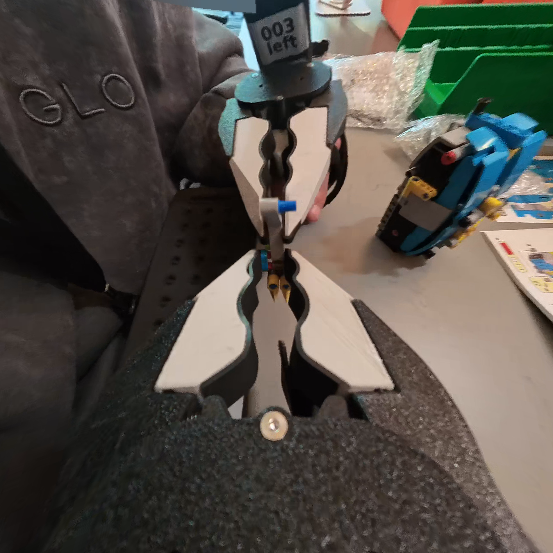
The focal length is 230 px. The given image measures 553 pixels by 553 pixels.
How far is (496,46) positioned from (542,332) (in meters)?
0.523

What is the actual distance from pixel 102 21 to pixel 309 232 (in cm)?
22.9

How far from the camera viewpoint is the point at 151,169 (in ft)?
0.723

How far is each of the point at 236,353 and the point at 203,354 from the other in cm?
1.0

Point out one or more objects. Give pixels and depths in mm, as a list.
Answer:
- grey sweatshirt [87, 147]: 176 mm
- grey table [421, 329]: 207 mm
- blue pin [287, 205]: 112 mm

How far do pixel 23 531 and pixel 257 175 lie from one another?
0.778 ft

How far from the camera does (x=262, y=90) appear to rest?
0.175 metres

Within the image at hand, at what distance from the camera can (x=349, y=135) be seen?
1.213 ft

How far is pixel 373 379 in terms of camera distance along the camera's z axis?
0.213 ft

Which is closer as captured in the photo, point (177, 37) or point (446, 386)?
point (446, 386)

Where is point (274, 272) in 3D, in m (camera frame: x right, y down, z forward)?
(-0.001, -0.002, 0.137)

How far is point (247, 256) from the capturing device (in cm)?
12.3

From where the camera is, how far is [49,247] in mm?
152

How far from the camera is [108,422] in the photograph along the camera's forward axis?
0.056 m

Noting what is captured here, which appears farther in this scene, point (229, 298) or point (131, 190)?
point (131, 190)

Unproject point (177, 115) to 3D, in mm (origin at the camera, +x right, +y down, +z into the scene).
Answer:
(-116, -188, 274)

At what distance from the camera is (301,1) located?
5.95 inches

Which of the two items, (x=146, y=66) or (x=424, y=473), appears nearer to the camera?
(x=424, y=473)
